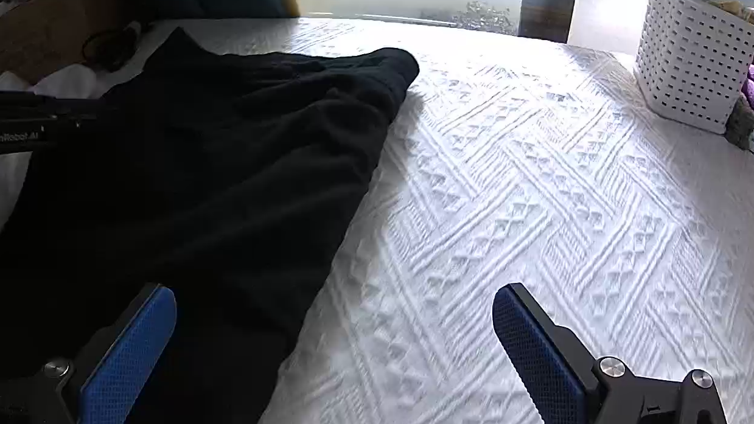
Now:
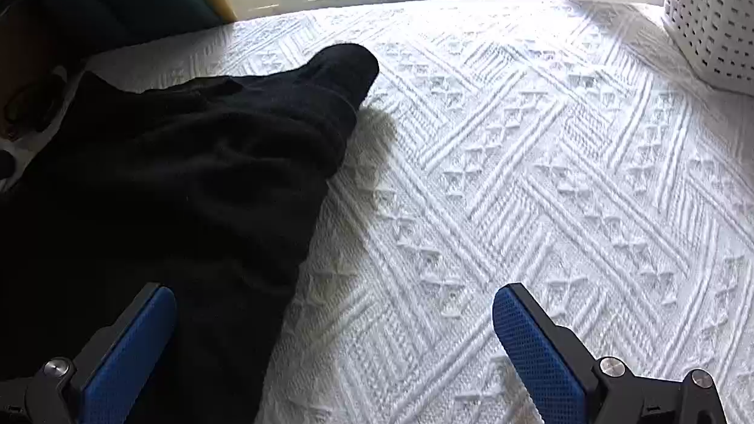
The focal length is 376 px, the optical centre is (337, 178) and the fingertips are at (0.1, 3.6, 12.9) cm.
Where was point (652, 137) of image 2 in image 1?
[599, 137]
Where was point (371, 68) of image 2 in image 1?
[414, 67]
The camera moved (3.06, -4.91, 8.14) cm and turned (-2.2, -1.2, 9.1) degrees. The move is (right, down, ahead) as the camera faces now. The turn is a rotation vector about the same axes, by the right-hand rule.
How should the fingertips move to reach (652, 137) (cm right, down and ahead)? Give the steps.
Same point in image 1: (599, 137)
Lens distortion: too large to triangulate
Estimated depth ≈ 14.2 cm
Right of the camera ≈ 16.2 cm
Down from the camera ≈ -2.1 cm
From the fingertips = (right, down, depth) − fingertips = (16.2, -2.1, 14.2) − (0.1, 3.6, 12.9) = (16.1, -5.7, 1.3) cm
Between the fingers? no
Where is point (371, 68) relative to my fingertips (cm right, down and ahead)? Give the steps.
Same point in image 1: (414, 67)
Lens distortion: too large to triangulate
Estimated depth ≈ 20.2 cm
Right of the camera ≈ 1.9 cm
Down from the camera ≈ -6.1 cm
From the fingertips = (right, down, depth) − fingertips = (1.9, -6.1, 20.2) − (0.1, 3.6, 12.9) = (1.8, -9.7, 7.3) cm
Between the fingers? no
